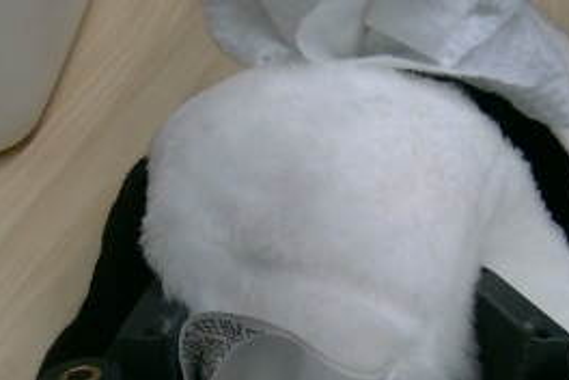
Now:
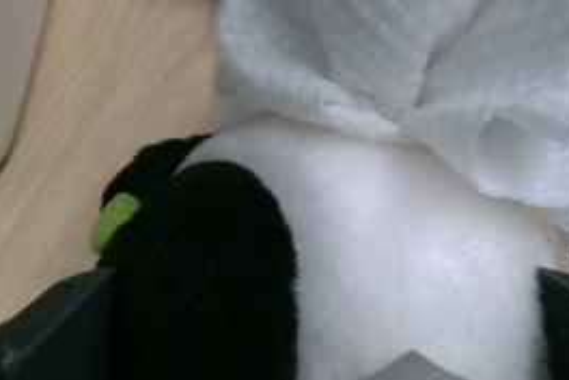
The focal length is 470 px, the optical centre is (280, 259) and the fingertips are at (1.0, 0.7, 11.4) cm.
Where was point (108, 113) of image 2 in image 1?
[143, 101]
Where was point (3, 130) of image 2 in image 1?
[35, 101]
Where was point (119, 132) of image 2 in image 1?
[153, 121]
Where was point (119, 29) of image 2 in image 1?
[161, 24]
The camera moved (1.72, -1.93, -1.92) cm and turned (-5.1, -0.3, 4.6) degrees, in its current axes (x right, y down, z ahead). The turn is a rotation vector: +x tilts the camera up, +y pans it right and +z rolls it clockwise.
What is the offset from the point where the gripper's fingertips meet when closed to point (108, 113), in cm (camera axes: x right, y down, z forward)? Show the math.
In image 1: (143, 101)
Lens distortion: small
With the camera's turn undone = (143, 101) rotated by (5.1, 0.3, -4.6) degrees = (127, 65)
Shift in y = 65 - 113 = -48 px
Pixels from centre = 65 - 259 = -194 px
Depth = (focal length × move down - pixels from centre × move ahead) / shift = (470 × (-1.93) - (-194) × (-1.92)) / (-48) = (-907.1 - 372.48) / (-48) = -1279.58 / (-48) = 26.7 cm
Right of the camera = (x - centre x) × depth / focal length = (108 - 280) × 26.7 / 470 = -9.8 cm
Down from the camera = (y - centre y) × depth / focal length = (113 - 259) × 26.7 / 470 = -8.3 cm
Offset = (right, down, depth) - fingertips = (-9.8, -8.3, 26.7) - (1.0, 0.7, 11.4) = (-10.8, -9.0, 15.3) cm
Between the fingers? no
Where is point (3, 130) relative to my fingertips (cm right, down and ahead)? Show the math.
In image 1: (35, 101)
Lens distortion: small
With the camera's turn undone = (35, 101) rotated by (5.1, 0.3, -4.6) degrees = (16, 74)
Shift in y = 74 - 130 = -56 px
Pixels from centre = 74 - 259 = -185 px
Depth = (focal length × move down - pixels from centre × move ahead) / shift = (470 × (-1.93) - (-185) × (-1.92)) / (-56) = (-907.1 - 355.2) / (-56) = -1262.3 / (-56) = 22.5 cm
Right of the camera = (x - centre x) × depth / focal length = (3 - 280) × 22.5 / 470 = -13.3 cm
Down from the camera = (y - centre y) × depth / focal length = (130 - 259) × 22.5 / 470 = -6.2 cm
Offset = (right, down, depth) - fingertips = (-13.3, -6.2, 22.5) - (1.0, 0.7, 11.4) = (-14.3, -6.9, 11.1) cm
Between the fingers? no
